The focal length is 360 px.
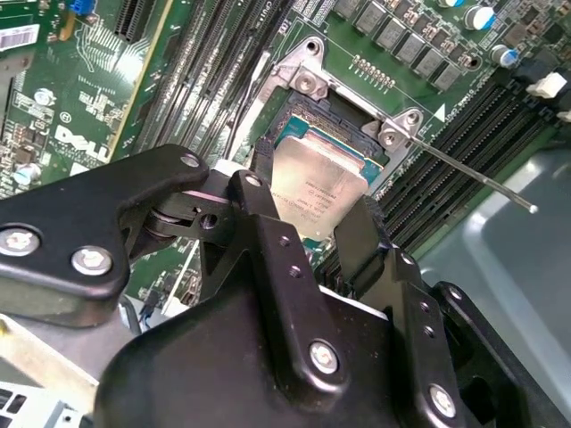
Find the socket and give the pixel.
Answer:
(329, 125)

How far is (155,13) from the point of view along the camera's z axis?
0.464 ft

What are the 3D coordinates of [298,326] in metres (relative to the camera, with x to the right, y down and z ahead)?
(0.003, 0.021, 0.065)

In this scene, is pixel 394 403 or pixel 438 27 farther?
pixel 438 27

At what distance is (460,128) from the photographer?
0.527 ft

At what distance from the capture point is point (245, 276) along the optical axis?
83 millimetres

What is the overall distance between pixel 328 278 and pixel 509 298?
9.3 cm

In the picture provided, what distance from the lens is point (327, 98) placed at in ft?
0.52

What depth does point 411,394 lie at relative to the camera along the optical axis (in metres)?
0.07

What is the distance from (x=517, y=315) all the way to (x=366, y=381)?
4.37 inches

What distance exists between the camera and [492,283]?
0.16m

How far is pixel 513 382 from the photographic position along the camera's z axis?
0.09 m

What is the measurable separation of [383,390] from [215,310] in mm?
37

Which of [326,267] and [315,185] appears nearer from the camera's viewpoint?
[315,185]

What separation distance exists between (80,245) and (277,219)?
0.05m

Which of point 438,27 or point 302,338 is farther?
point 438,27

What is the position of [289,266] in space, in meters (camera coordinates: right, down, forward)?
(0.001, 0.012, 0.079)

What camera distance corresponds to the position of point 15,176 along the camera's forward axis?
17.6 cm

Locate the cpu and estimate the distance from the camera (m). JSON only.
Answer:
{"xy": [317, 178], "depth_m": 0.147}
